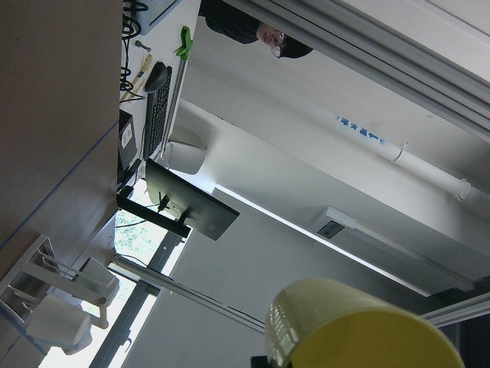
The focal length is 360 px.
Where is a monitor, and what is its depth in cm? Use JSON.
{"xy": [191, 205], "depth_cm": 115.7}
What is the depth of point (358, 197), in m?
2.505
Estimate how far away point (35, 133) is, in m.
0.503
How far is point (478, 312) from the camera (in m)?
0.771
